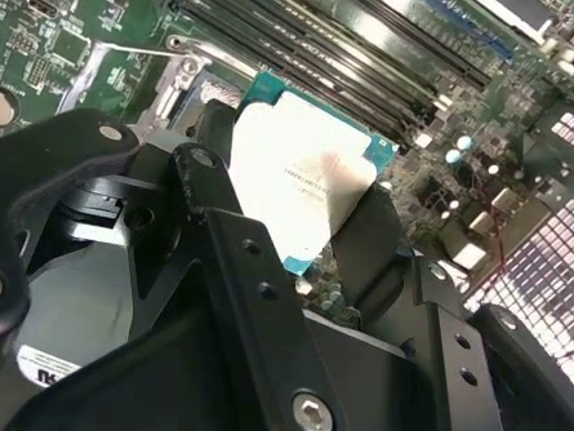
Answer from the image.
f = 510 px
depth margin the spot at pixel (474, 330) over the spot at pixel (250, 332) - 3.3 cm.
camera range to the spot at pixel (67, 285) - 25.8 cm.
Euclidean distance the spot at pixel (274, 118) to the spot at pixel (474, 330) - 7.1 cm.
measured depth of the spot at pixel (101, 31) - 25.0 cm.
dist the spot at pixel (270, 330) to the spot at pixel (250, 332) - 0.3 cm.
extra depth of the spot at pixel (129, 7) over the spot at pixel (274, 118) - 10.9 cm.
